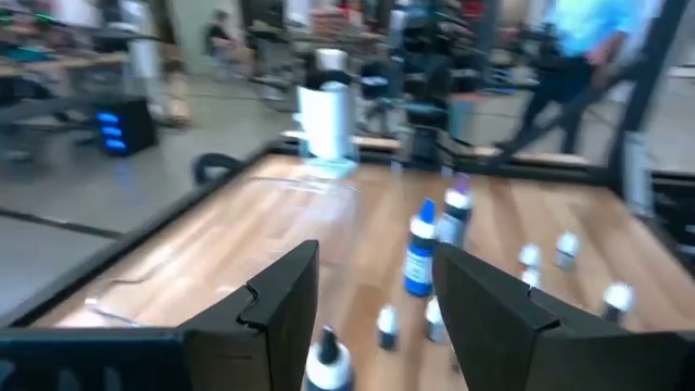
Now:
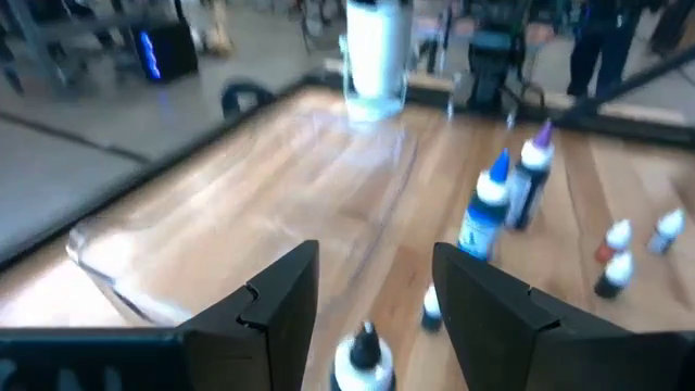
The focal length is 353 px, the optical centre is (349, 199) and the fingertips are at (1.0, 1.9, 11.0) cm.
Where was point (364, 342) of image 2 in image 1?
[326, 342]
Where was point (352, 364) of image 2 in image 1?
[318, 360]
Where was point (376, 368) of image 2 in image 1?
[337, 362]
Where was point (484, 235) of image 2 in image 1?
[424, 268]
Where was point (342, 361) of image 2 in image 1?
[311, 359]
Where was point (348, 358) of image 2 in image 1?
[315, 355]
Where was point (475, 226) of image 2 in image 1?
[416, 262]
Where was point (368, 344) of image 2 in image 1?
[329, 343]
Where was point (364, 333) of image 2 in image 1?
[325, 335]
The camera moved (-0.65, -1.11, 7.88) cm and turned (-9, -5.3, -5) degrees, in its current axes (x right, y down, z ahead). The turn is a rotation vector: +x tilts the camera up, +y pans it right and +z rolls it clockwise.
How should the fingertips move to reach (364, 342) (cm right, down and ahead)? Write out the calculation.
Same point in image 1: (326, 342)
Lens distortion: small
Without the rotation = (326, 342) rotated by (9, 5.3, 5) degrees = (350, 280)
Parallax in y = 280 - 342 = -62 px
Pixels from centre = 280 - 199 = 81 px
Depth = (focal length * move down - pixels from centre * move ahead) / parallax = (353 * (-1.11) - 81 * 7.88) / (-62) = (-391.83 - 638.28) / (-62) = -1030.11 / (-62) = 16.6 cm
Right of the camera = (x - centre x) * depth / focal length = (364 - 349) * 16.6 / 353 = 0.7 cm
Down from the camera = (y - centre y) * depth / focal length = (342 - 199) * 16.6 / 353 = 6.7 cm
Offset = (right, down, depth) - fingertips = (0.7, 6.7, 16.6) - (1.0, 1.9, 11.0) = (-0.3, 4.8, 5.6) cm
If I closed now, would that point be between the fingertips? no
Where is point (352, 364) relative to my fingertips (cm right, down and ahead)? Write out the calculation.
Same point in image 1: (318, 360)
Lens distortion: small
Without the rotation = (318, 360) rotated by (9, 5.3, 5) degrees = (341, 295)
Parallax in y = 295 - 364 = -69 px
Pixels from centre = 295 - 199 = 96 px
Depth = (focal length * move down - pixels from centre * move ahead) / parallax = (353 * (-1.11) - 96 * 7.88) / (-69) = (-391.83 - 756.48) / (-69) = -1148.31 / (-69) = 16.6 cm
Right of the camera = (x - centre x) * depth / focal length = (352 - 349) * 16.6 / 353 = 0.1 cm
Down from the camera = (y - centre y) * depth / focal length = (364 - 199) * 16.6 / 353 = 7.8 cm
Offset = (right, down, depth) - fingertips = (0.1, 7.8, 16.6) - (1.0, 1.9, 11.0) = (-0.9, 5.9, 5.6) cm
If I closed now, would that point be between the fingertips? no
